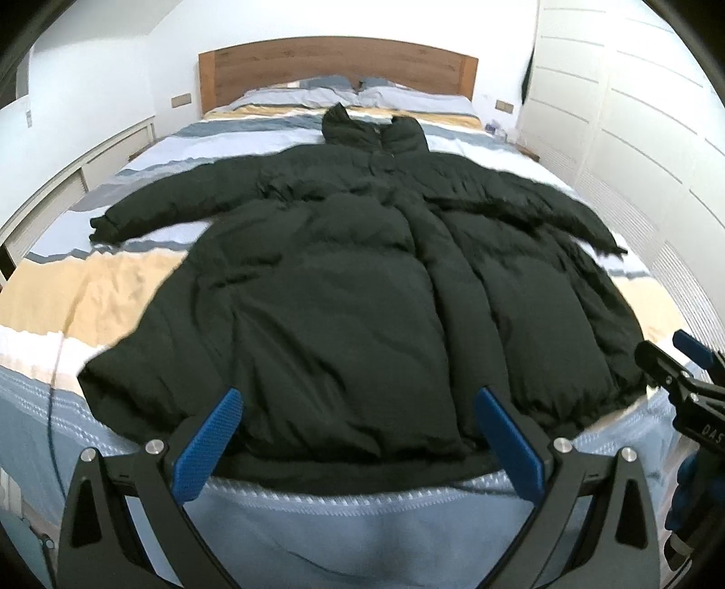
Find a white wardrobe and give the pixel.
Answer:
[634, 113]

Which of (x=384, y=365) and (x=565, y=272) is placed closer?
(x=384, y=365)

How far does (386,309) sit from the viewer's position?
19.6 centimetres

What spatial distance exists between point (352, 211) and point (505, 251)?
0.176 m

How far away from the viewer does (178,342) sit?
150 millimetres

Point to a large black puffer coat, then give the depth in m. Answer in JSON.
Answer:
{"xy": [344, 291], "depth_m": 0.206}

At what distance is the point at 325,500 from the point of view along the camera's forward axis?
152 millimetres

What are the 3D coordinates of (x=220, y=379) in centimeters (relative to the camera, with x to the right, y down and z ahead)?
(-8.3, 4.5, 14.8)

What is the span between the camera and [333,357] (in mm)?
167

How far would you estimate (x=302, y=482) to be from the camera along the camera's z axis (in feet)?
0.472

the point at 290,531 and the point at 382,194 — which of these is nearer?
the point at 290,531

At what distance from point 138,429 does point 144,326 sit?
0.074m

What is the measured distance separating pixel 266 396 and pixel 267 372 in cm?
1.5

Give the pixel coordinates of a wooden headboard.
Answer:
(335, 63)

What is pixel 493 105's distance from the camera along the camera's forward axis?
1.502 meters

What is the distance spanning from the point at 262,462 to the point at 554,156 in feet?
6.904

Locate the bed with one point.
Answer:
[90, 291]

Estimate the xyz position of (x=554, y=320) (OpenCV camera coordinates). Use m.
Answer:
(0.176, 0.013, 0.207)

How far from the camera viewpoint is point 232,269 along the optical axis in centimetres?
25.2

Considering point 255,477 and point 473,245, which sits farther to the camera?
point 473,245

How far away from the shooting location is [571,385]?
171 mm
